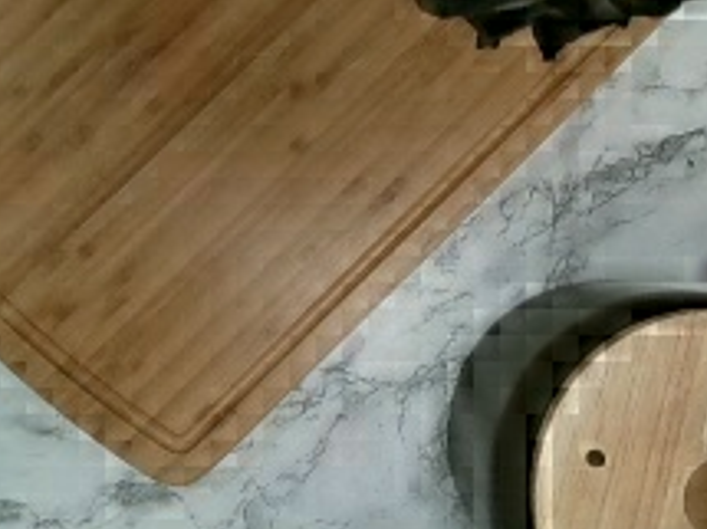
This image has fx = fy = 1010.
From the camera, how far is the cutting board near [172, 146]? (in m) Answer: 0.520
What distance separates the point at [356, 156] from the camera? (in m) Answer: 0.524
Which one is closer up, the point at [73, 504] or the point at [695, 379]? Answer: point at [695, 379]
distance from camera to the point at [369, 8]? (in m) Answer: 0.522
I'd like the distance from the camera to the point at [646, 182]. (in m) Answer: 0.548
